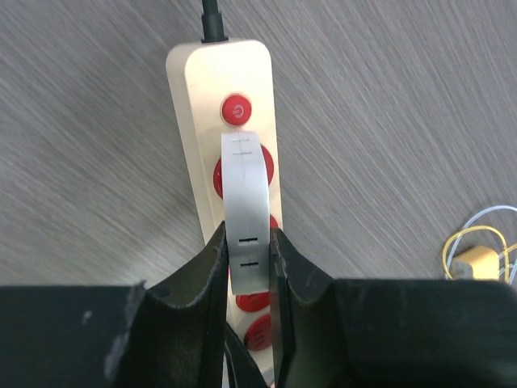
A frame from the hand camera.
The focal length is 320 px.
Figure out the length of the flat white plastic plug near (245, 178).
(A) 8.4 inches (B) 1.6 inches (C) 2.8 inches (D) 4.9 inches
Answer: C
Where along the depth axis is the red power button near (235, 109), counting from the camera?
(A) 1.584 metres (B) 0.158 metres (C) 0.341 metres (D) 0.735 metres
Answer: B
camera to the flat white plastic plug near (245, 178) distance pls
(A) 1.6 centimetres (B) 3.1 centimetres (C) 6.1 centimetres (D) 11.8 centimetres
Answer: D
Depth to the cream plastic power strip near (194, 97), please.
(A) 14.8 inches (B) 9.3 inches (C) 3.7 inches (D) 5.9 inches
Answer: D
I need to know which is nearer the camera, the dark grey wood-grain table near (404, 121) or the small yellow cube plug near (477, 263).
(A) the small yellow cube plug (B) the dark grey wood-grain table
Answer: B
